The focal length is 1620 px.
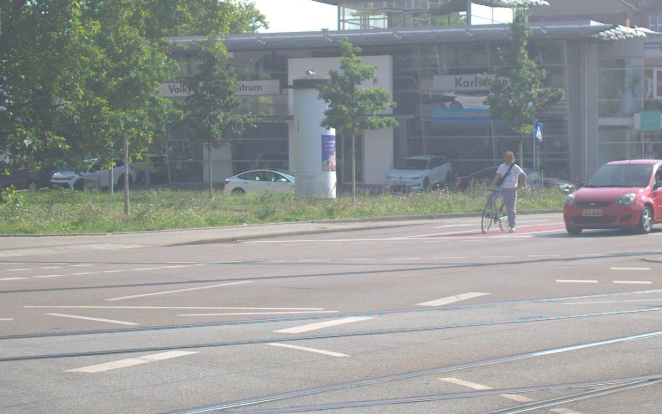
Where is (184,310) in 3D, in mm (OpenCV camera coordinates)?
(-1394, 988, 15506)

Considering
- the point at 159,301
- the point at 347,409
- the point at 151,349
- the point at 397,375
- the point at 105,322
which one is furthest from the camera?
the point at 159,301

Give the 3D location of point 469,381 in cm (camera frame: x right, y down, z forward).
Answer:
(92, 115, 1081)

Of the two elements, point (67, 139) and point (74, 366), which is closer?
point (74, 366)

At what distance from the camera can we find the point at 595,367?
11461mm

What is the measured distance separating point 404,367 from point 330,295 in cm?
576

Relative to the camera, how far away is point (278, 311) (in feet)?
51.3

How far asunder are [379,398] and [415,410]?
0.63m

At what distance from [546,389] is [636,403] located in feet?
2.46

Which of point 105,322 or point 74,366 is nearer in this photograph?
point 74,366

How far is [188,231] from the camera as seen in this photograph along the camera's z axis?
33.1 m

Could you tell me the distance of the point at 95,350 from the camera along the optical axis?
41.4 ft

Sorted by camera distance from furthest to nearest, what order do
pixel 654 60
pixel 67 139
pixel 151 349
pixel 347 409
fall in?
pixel 654 60
pixel 67 139
pixel 151 349
pixel 347 409

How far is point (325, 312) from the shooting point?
15.6 metres

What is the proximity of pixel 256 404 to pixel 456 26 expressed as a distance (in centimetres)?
6466

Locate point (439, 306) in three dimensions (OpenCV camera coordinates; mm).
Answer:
(1082, 988, 16208)

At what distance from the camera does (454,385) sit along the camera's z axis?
10.6 metres

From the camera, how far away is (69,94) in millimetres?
57393

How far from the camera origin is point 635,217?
31.3 meters

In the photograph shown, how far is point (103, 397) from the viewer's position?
32.9 feet

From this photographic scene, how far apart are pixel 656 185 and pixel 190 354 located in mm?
20731

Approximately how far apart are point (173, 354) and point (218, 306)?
3.74m
